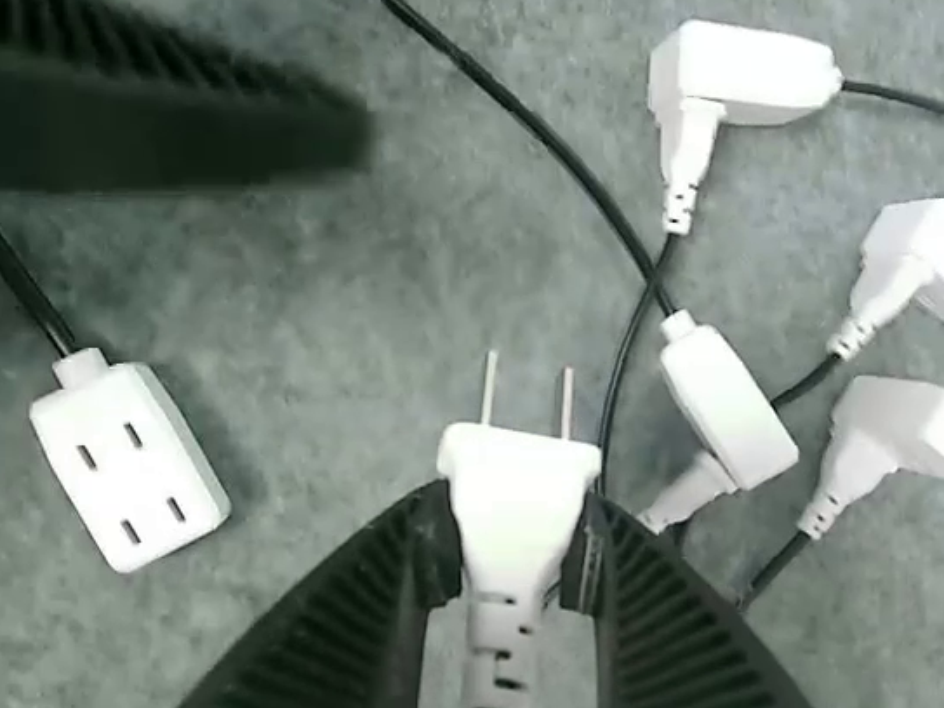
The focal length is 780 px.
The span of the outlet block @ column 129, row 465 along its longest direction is 58 mm.
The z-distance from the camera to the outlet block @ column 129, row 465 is 203 mm.
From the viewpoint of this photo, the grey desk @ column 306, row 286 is 228 mm away.
